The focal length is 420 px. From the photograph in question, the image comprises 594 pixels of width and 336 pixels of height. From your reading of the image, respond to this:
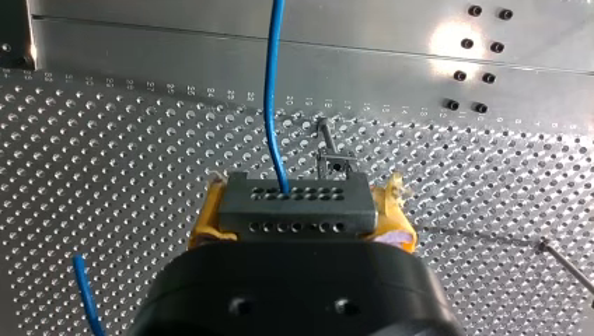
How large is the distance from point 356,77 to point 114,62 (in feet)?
0.786

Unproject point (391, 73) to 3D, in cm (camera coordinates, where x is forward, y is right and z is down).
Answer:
(42.1, 9.6, -10.0)

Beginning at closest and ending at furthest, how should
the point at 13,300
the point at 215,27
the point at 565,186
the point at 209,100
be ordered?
the point at 215,27 → the point at 209,100 → the point at 565,186 → the point at 13,300

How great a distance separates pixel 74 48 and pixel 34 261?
0.259 m

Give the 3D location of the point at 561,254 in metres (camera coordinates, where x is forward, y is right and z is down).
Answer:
(0.477, 0.301, 0.092)

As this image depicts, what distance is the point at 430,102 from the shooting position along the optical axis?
1.418 ft

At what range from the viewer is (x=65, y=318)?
20.75 inches

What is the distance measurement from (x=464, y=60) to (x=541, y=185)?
17.2 cm

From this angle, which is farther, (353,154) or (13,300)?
(13,300)

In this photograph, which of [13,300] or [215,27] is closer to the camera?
[215,27]

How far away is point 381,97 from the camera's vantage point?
0.430 meters

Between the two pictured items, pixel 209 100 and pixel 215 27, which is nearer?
pixel 215 27

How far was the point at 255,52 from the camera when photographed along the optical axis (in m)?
0.411

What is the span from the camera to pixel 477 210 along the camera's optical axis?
0.481 m

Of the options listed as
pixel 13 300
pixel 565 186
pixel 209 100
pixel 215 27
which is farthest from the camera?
pixel 13 300

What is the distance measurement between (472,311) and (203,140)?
1.289 ft

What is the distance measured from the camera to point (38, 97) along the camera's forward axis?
424mm

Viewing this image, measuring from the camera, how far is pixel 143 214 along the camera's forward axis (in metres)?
0.475

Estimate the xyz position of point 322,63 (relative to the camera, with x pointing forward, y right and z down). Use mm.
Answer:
(416, 27, -109)

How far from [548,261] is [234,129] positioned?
0.403m

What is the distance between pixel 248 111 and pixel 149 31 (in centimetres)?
12.0

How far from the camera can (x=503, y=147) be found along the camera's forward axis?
452 mm

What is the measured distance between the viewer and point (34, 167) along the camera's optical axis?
0.452 meters
